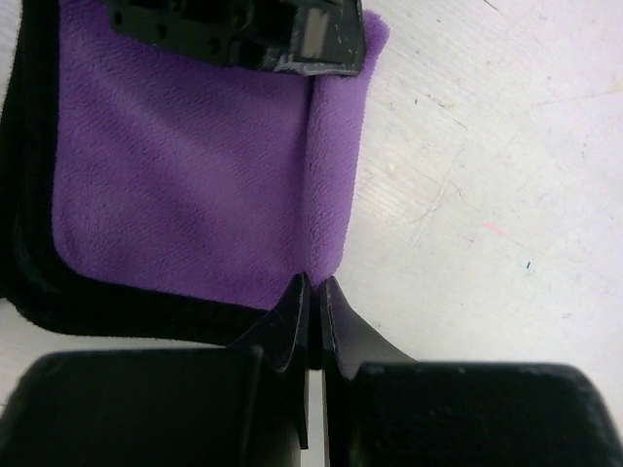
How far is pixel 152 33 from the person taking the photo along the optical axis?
0.10m

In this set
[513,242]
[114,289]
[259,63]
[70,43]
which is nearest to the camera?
[259,63]

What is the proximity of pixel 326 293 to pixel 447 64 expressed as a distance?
0.14m

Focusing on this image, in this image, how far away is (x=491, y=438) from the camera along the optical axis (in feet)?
0.10

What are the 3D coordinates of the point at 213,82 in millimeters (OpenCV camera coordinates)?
(-43, -64, 154)

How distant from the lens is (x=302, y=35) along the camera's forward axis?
0.261ft

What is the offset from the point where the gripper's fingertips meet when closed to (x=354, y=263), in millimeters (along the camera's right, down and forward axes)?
(19, -6, 44)

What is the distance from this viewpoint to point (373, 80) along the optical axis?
7.33 inches

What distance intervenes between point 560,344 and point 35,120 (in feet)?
0.96

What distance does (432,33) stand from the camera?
19.1 cm

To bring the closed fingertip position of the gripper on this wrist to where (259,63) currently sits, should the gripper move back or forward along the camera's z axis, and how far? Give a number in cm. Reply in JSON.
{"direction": "back", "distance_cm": 5.4}

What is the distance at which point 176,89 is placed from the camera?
154 millimetres

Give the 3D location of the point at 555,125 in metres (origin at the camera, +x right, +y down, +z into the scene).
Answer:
(0.132, -0.064, 0.212)

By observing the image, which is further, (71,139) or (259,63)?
(71,139)

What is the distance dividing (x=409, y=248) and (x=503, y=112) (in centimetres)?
9.0

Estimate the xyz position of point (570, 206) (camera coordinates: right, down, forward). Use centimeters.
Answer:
(14.6, -1.9, 22.0)

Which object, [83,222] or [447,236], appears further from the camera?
[447,236]

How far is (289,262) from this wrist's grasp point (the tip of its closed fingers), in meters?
0.02

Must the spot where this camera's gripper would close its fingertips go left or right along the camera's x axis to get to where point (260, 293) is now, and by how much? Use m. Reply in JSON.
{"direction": "left", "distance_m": 0.025}

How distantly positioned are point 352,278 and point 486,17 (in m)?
0.15

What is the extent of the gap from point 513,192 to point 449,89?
6.7 cm

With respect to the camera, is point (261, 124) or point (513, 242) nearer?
point (261, 124)

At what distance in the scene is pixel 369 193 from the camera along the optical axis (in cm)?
19.2

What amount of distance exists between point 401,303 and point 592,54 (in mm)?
177

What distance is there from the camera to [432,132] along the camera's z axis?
0.20 metres

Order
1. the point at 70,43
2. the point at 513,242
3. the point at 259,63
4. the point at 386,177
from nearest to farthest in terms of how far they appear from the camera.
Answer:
1. the point at 259,63
2. the point at 70,43
3. the point at 386,177
4. the point at 513,242

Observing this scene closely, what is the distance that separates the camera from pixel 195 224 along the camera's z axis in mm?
166
